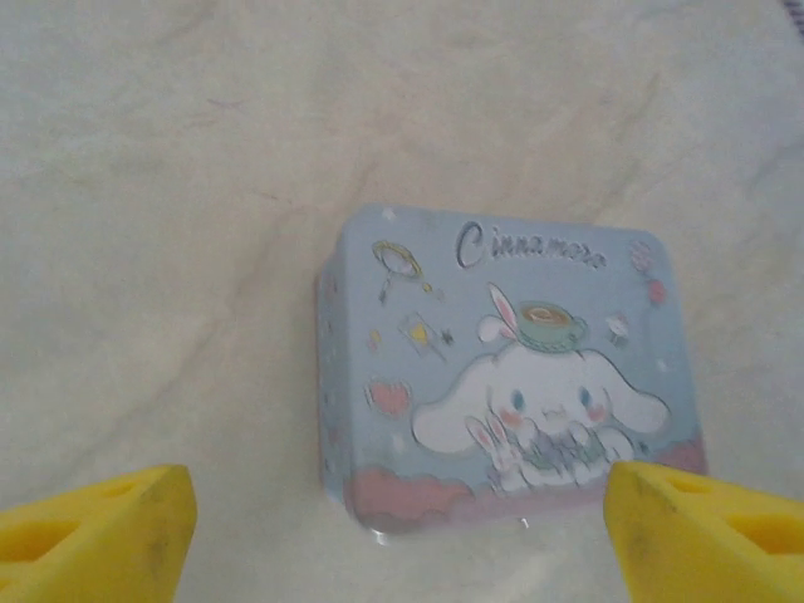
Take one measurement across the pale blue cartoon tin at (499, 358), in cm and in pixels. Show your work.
Physical size ≈ 12.7 cm
Endpoints: (481, 216), (519, 516)
Apparent size = √((519 − 481)² + (516 − 216)²) = 302 px
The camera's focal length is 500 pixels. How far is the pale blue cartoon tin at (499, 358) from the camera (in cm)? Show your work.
Depth = focal length × physical size / apparent size = 500 × 12.7 / 302 = 21.0 cm
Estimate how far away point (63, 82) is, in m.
0.249
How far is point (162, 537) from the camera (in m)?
0.082
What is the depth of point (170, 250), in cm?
24.6
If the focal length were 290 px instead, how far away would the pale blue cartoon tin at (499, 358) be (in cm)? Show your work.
Depth = focal length × physical size / apparent size = 290 × 12.7 / 302 = 12.2 cm
